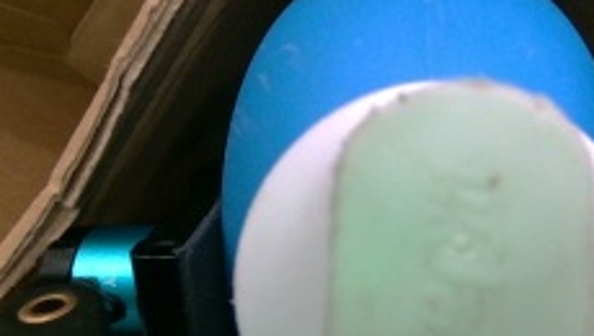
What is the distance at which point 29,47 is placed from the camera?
22.0cm

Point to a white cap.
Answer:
(442,285)

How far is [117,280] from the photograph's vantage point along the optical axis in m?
0.079

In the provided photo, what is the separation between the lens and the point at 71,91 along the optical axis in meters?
0.205

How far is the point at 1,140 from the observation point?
0.144 m

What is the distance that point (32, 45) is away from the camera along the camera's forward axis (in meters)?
0.221

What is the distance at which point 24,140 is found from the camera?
0.495ft
